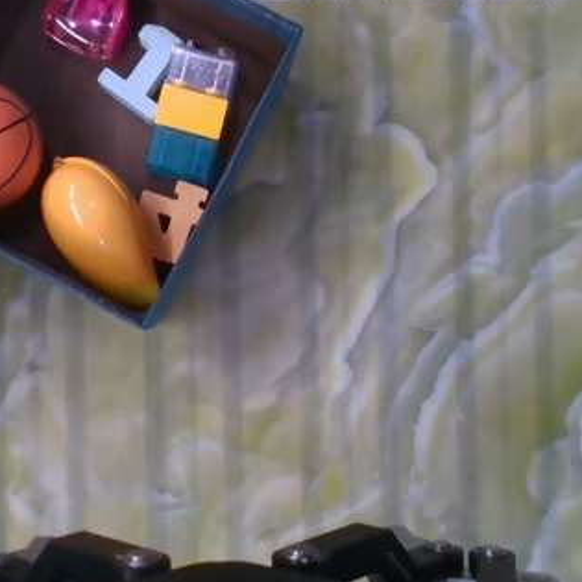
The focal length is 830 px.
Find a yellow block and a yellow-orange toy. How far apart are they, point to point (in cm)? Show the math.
Yellow block: pixel (191, 113), depth ≈ 39.5 cm
Yellow-orange toy: pixel (93, 218), depth ≈ 38.9 cm
Gap across the image ≈ 6.8 cm
Depth gap = 39.5 − 38.9 = 0.6 cm
Total distance = √(gap across the image² + depth gap²) = √(6.8² + 0.6²) = 6.8 cm
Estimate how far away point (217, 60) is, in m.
0.40
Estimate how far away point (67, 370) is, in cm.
42.6
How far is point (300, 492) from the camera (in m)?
0.43
